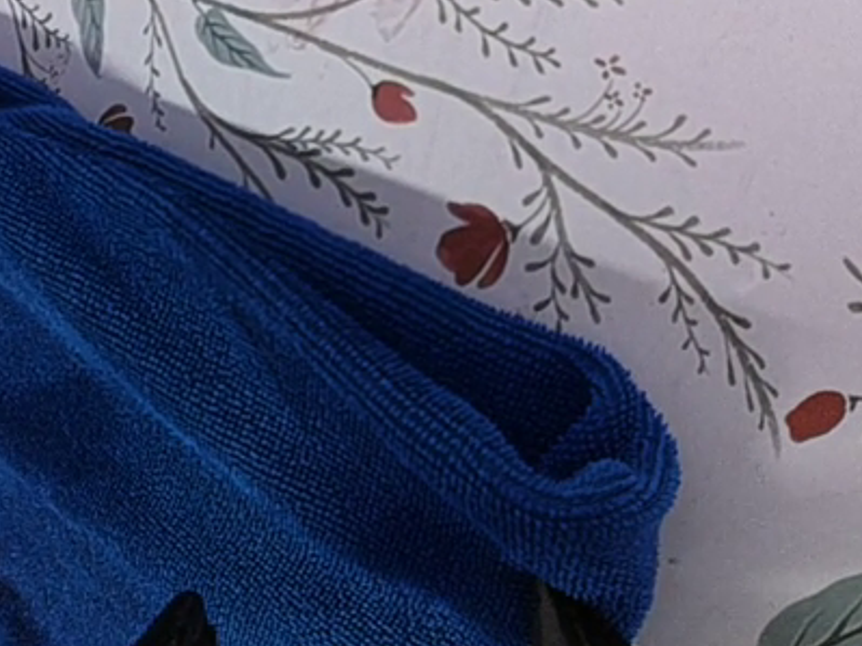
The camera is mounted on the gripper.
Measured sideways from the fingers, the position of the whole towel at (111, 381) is 49 millimeters left.
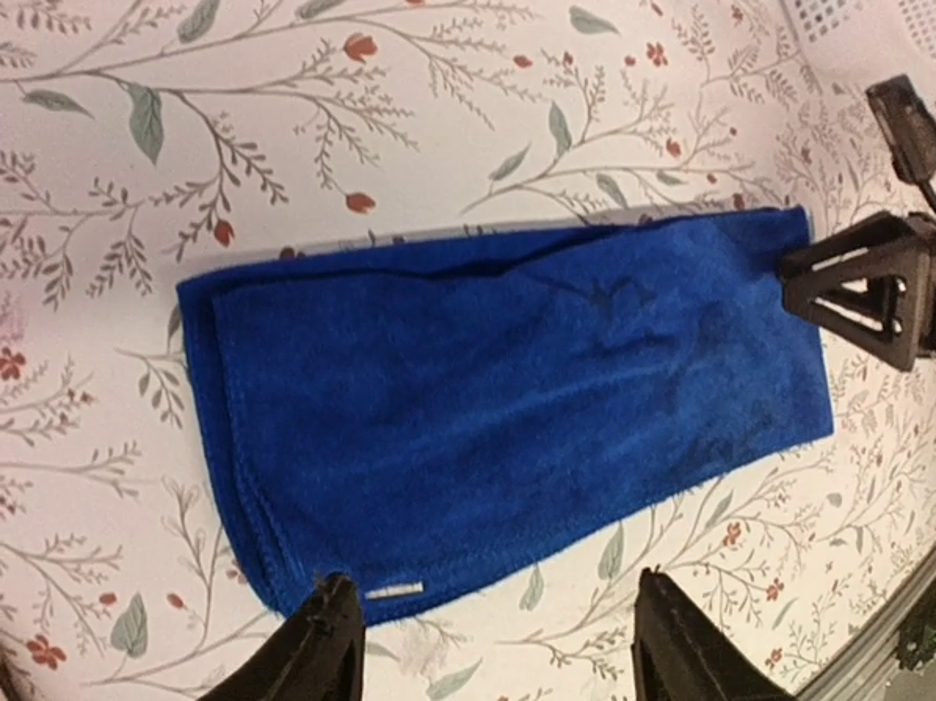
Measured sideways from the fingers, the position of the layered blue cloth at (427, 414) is 28 millimeters left.
